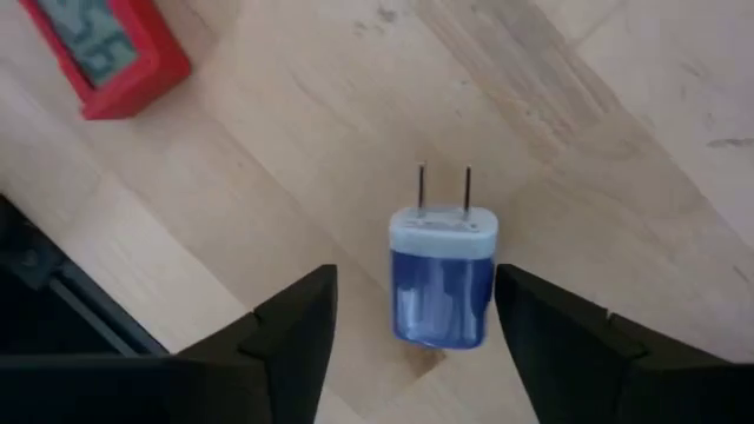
- depth of the blue wall plug located at 442,277: 10 centimetres
